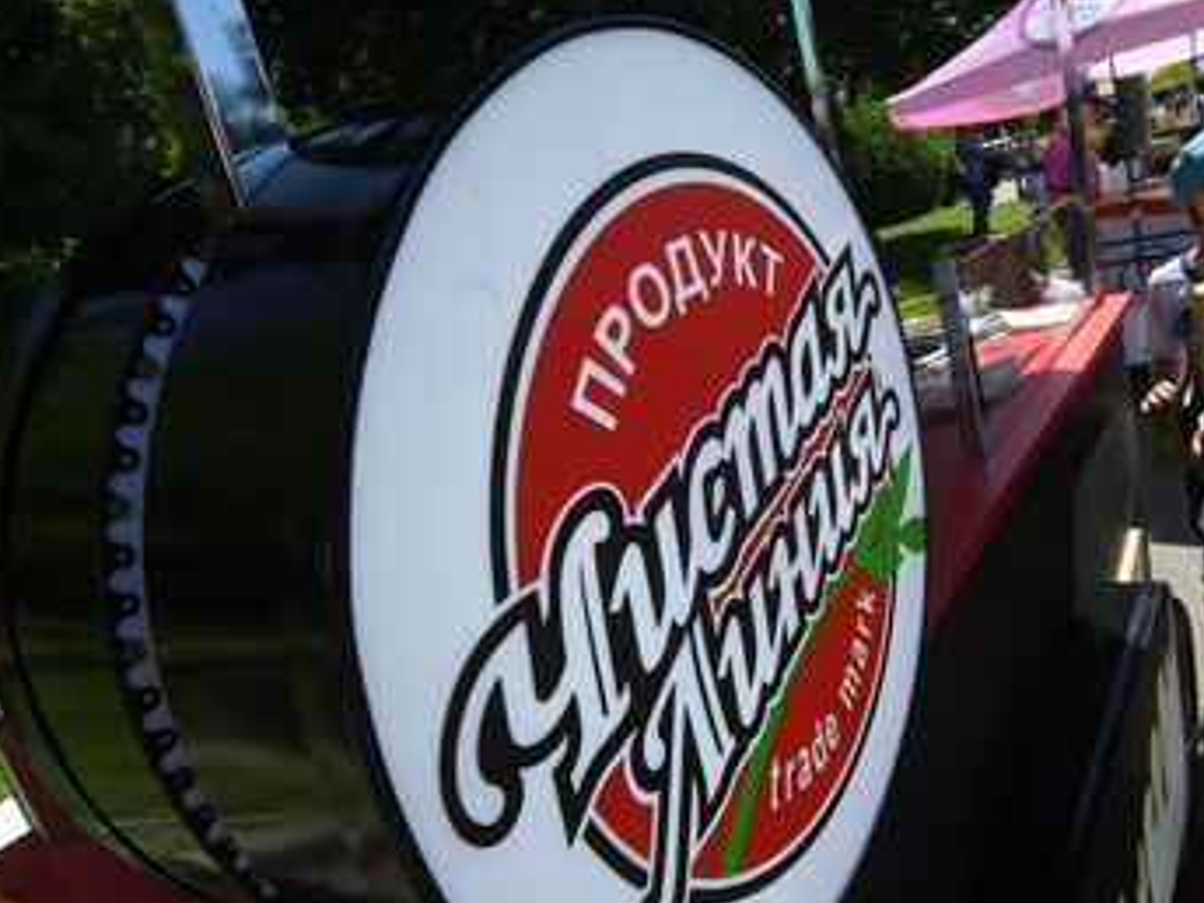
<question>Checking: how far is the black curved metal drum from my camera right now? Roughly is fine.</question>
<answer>approximately 42 in</answer>
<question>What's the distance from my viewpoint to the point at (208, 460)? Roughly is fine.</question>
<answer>approximately 41 in</answer>
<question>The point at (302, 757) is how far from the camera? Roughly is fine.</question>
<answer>approximately 40 in</answer>
